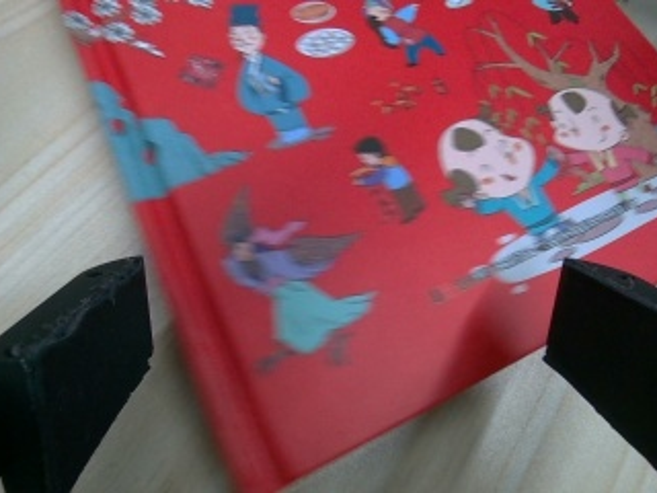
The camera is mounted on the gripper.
am i right that the surface at 454,153 is further from camera than the surface at 187,467
Yes or no?
Yes.
Give me the range from the camera to the book @ 368,206. I need it in meters. Number only.
0.107
Report the depth value at the surface at 216,128. I need it in meters. Number only.
0.110
